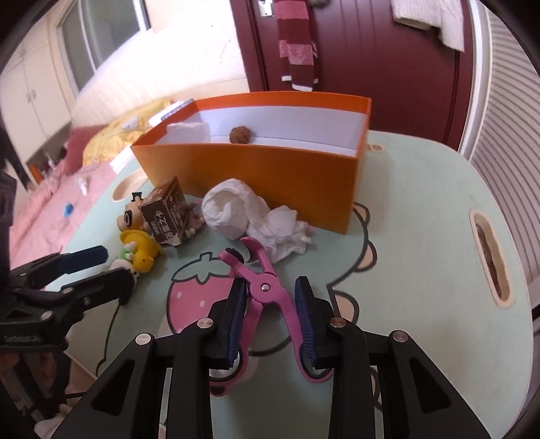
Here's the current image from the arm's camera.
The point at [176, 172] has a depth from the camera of 18.6 centimetres.
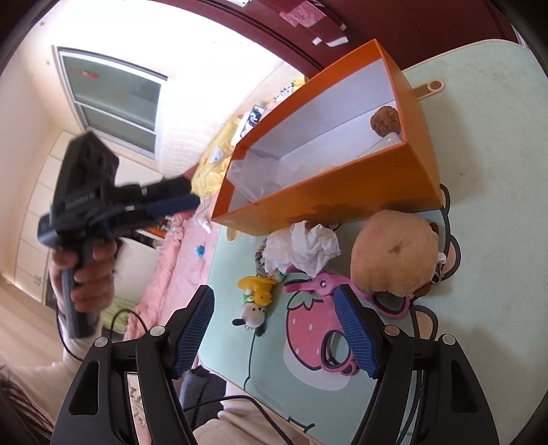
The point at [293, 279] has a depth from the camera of 19.9 centimetres.
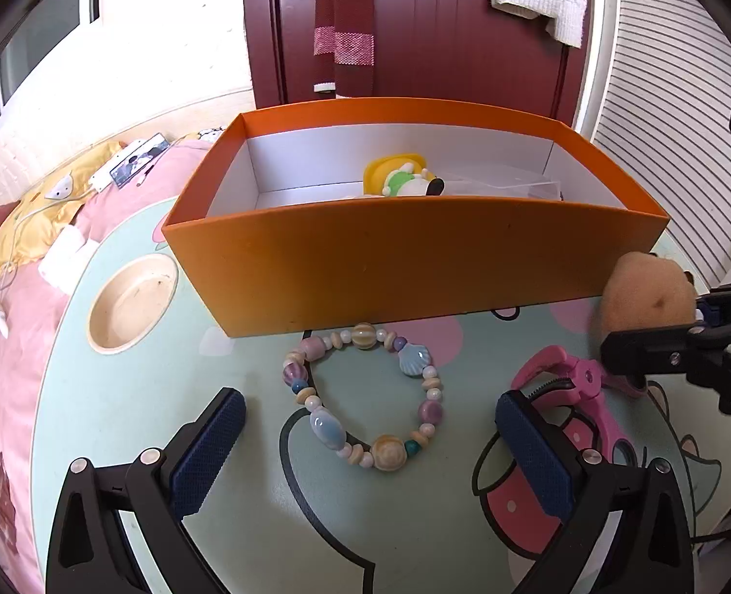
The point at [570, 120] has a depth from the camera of 55.6 centimetres.
